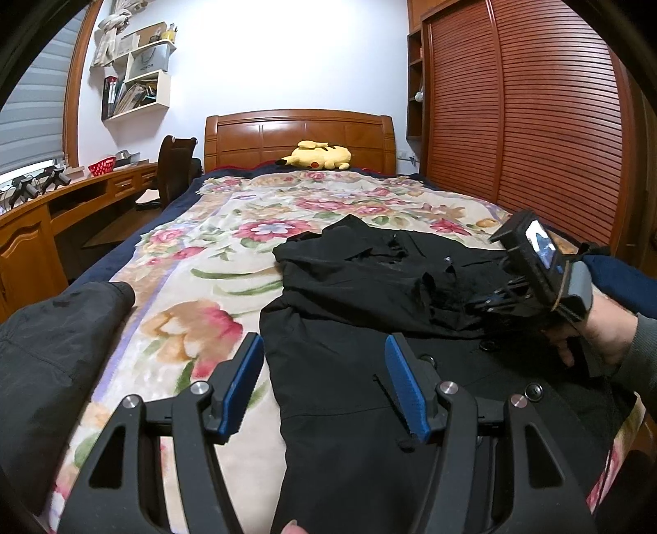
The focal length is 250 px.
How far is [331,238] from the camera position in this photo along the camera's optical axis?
1.703ft

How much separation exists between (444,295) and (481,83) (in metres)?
1.335

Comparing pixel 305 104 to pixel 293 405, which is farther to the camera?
pixel 305 104

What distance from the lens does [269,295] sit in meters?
0.373

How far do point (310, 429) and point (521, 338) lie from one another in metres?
0.287

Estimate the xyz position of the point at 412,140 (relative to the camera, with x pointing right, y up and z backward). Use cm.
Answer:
(72.1, 110.7, -181.6)

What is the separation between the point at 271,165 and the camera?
4.800 ft

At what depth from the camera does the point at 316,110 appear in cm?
161.4

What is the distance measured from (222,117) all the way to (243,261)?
1.628m

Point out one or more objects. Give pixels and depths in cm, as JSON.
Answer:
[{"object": "wooden headboard", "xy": [300, 136], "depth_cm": 163.1}]

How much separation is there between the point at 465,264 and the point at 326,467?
0.433 meters

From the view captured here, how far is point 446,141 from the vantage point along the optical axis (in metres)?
1.323

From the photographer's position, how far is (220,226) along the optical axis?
2.258 ft

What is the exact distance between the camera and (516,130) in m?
0.761

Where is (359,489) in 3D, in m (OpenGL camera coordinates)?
(0.023, -0.149, -0.126)

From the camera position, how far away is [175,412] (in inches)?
2.30

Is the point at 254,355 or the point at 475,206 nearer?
the point at 254,355

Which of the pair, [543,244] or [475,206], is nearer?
[543,244]
